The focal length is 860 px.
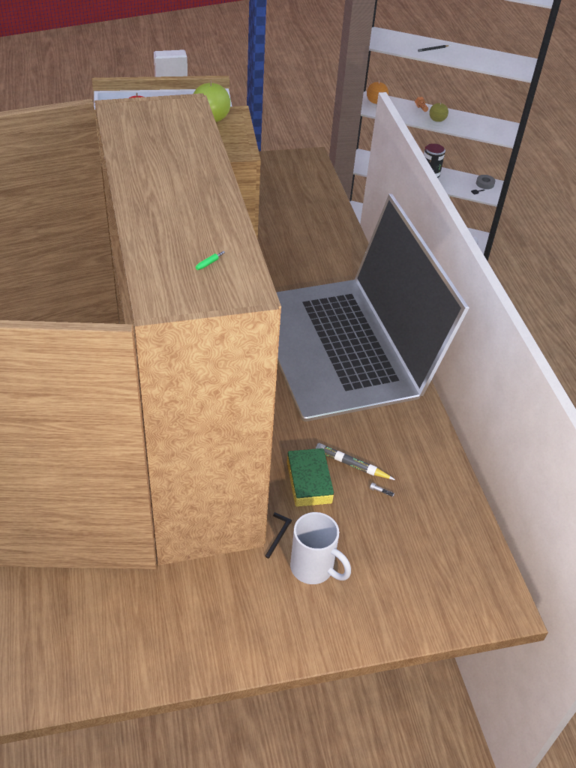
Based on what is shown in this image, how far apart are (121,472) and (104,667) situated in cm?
29.7

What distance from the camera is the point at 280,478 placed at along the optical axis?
1.495 meters

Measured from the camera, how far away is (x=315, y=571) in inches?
52.26

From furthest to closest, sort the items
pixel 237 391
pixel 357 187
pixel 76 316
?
1. pixel 357 187
2. pixel 76 316
3. pixel 237 391

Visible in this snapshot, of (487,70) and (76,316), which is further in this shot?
(487,70)

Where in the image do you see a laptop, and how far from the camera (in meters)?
(370, 326), 1.761 meters

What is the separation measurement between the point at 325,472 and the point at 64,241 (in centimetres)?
60.1

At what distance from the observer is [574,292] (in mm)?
3150

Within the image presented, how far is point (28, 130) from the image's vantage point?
1329 mm

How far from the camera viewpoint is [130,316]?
137.4 centimetres

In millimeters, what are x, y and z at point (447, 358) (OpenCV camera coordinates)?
(359, -58, 1946)

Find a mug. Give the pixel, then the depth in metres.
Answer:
(314,559), 1.304 metres

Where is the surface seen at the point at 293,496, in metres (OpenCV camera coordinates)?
(0.010, 0.192, 1.467)

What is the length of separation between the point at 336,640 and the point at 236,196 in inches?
26.22

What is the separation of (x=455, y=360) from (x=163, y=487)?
0.893m

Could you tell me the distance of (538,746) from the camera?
5.635ft

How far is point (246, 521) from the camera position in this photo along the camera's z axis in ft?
4.378

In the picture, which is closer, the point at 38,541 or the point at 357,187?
the point at 38,541

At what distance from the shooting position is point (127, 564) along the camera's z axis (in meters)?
1.343
